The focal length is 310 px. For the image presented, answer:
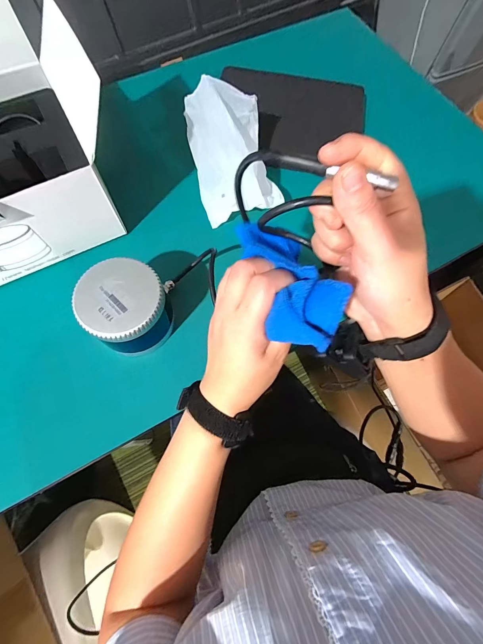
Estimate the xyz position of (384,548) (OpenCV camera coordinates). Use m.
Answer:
(0.096, 0.152, 0.206)

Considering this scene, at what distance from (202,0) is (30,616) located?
1343mm

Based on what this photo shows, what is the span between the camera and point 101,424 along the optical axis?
565 mm

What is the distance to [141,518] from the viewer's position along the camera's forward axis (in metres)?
0.28

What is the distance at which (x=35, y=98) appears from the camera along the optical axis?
1.421 ft

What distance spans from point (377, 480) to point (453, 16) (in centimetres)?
124.2

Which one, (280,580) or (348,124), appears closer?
(280,580)

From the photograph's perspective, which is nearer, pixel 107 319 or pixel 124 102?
pixel 107 319

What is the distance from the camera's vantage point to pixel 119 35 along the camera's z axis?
0.74 metres

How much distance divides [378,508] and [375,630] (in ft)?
0.28

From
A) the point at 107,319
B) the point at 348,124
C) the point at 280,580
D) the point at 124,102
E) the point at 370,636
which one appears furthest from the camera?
the point at 124,102

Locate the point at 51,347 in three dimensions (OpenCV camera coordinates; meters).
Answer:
(-0.331, 0.044, 0.534)

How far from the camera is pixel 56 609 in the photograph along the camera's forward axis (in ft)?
1.81

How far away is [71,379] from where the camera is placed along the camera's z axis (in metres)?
0.55

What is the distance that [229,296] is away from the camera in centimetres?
24.8

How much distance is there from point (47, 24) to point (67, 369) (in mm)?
485

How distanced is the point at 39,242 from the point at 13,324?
18.4 cm

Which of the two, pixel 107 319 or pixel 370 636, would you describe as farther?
pixel 107 319

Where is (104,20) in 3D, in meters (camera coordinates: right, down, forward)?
(-0.315, -0.692, 0.705)

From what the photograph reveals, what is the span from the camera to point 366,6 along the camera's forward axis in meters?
0.93

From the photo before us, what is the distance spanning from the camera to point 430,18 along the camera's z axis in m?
0.91

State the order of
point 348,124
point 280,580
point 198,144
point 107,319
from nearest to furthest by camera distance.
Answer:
1. point 280,580
2. point 107,319
3. point 198,144
4. point 348,124

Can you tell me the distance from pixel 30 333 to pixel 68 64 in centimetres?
39.3
